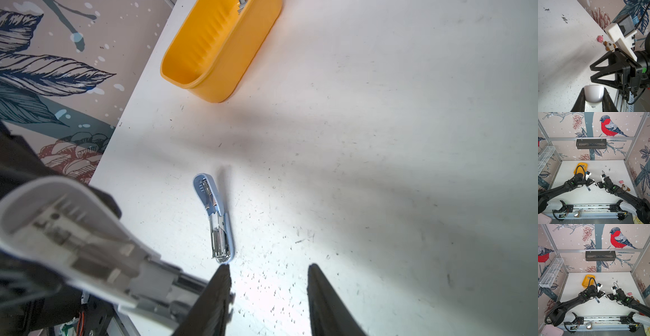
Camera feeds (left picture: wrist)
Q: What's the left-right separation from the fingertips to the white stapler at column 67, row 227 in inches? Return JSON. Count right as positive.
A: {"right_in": -3.0}
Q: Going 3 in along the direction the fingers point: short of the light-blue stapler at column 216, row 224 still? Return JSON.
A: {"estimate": true}
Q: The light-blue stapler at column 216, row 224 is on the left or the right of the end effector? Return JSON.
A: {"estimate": "left"}
